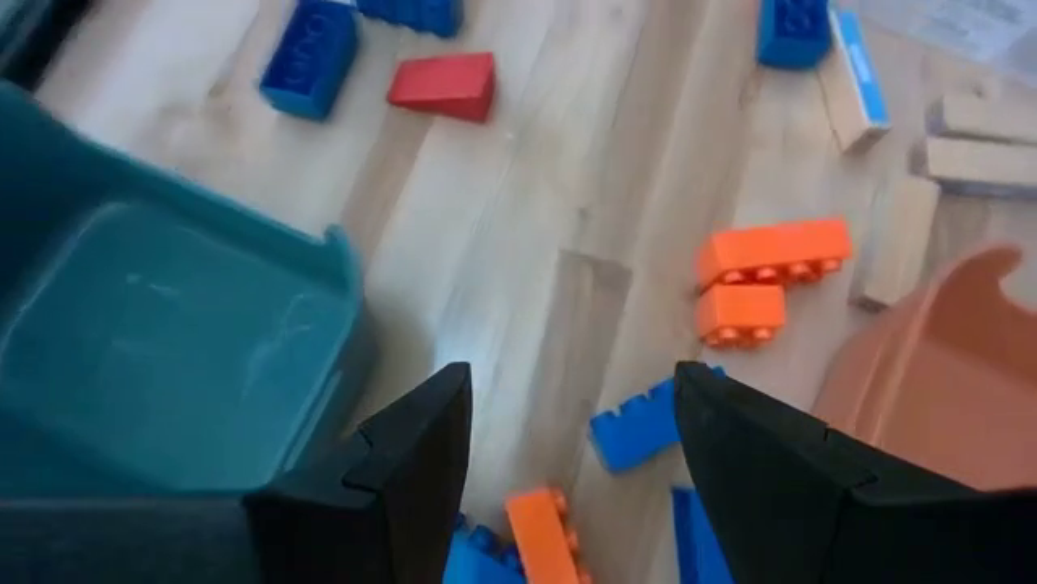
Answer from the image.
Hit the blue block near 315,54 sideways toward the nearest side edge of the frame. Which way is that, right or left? Left.
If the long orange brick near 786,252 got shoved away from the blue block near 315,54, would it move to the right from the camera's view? Yes.
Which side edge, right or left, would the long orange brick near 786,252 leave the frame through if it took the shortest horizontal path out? Right.
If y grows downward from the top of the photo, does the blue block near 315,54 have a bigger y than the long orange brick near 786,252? No.
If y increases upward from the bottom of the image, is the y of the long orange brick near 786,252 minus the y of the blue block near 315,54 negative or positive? Negative.
